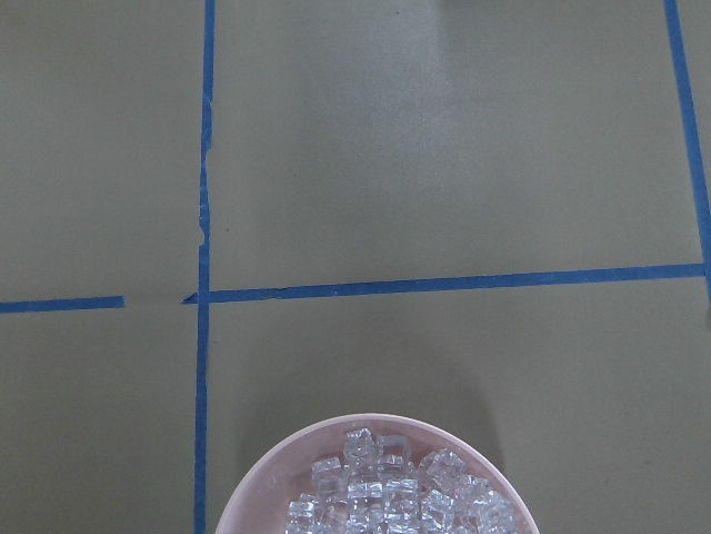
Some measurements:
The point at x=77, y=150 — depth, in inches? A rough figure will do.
The point at x=77, y=150 sits about 19 inches away.
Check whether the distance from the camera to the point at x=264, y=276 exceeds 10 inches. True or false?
True
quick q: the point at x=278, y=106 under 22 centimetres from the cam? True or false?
False
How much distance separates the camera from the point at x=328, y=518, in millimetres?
The depth is 362 millimetres.
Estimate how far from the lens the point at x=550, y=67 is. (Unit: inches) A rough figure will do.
The point at x=550, y=67 sits about 17 inches away.
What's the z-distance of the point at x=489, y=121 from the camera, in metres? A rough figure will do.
About 0.43 metres from the camera.
